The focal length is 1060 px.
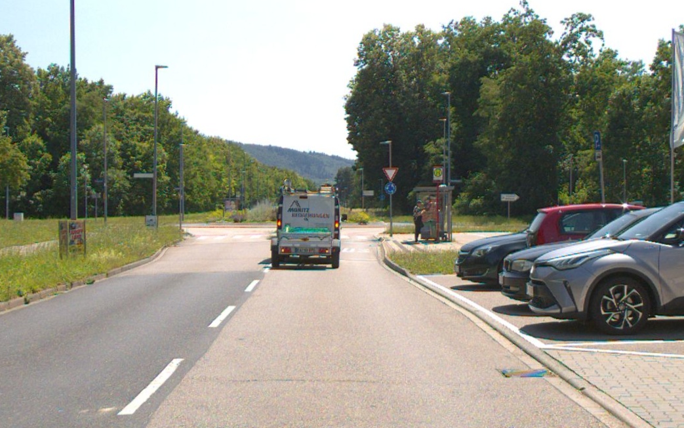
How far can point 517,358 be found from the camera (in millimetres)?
11264

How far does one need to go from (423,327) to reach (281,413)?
614cm

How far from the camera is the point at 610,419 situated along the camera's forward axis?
26.3ft

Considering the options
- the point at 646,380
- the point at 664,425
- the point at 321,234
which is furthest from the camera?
the point at 321,234

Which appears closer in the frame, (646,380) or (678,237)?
(646,380)

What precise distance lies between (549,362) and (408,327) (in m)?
3.49

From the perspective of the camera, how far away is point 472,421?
26.0 ft

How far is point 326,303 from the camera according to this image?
699 inches

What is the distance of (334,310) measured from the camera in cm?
1630

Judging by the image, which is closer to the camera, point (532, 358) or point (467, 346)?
point (532, 358)

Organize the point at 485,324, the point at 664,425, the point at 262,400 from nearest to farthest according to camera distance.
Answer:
the point at 664,425, the point at 262,400, the point at 485,324

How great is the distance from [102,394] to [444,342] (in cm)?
479

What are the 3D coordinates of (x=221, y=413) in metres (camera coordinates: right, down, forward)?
(-0.91, 1.43, 8.02)

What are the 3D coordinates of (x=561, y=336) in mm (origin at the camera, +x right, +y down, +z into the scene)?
(2610, 1389, 12606)

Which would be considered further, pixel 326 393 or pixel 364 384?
pixel 364 384

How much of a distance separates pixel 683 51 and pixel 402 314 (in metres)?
25.8

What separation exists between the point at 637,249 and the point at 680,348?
5.26 ft

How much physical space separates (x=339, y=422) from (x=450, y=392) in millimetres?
1715

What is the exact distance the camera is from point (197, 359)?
11.1 metres

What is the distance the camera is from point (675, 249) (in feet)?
40.9

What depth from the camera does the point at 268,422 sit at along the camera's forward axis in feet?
25.4

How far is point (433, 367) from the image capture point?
1064cm

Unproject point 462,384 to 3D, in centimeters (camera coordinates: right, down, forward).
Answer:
(108, 146, 954)
